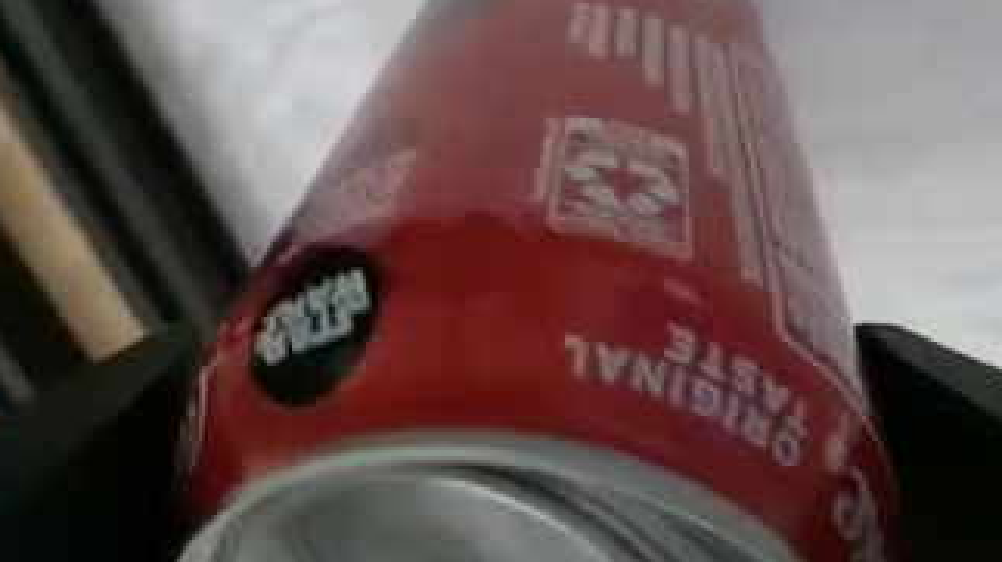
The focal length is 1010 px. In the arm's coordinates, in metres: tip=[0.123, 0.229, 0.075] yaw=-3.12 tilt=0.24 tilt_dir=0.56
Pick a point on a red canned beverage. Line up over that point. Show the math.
Red canned beverage: pixel (544, 495)
Going straight down, the gripper lands at: (517, 365)
Offset right in the picture ≈ 0.006 m
Offset up in the picture ≈ 0.018 m (measured in the arm's xy plane; from this camera angle, the point appears below the landing spot)
Picture right, in the arm's axes = (cos(yaw), sin(yaw)) = (cos(-3.12), sin(-3.12)) = (-1.000, -0.022)
Picture up, in the arm's axes = (-sin(yaw), cos(yaw)) = (0.022, -1.000)
Move = offset right × picture right + offset up × picture up = 0.006 × (-1.000, -0.022) + 0.018 × (0.022, -1.000) = (-0.006, -0.018) m
New position = tip + move = (0.123, 0.229) + (-0.006, -0.018) = (0.117, 0.211) m
Distance to move = √((-0.006)² + (-0.018)²) = 0.019 m
Lined up to begin with (within 0.02 m)? 0.019 < 0.02, so yes
